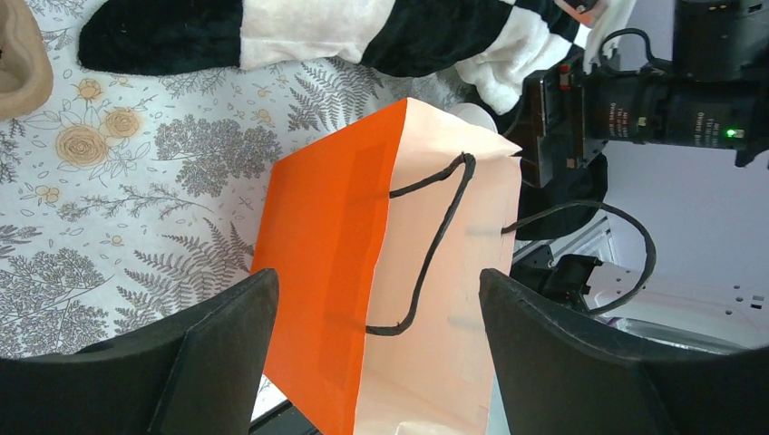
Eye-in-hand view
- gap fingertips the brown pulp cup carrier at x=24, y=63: 34.1 cm.
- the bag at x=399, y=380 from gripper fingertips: 21.9 cm.
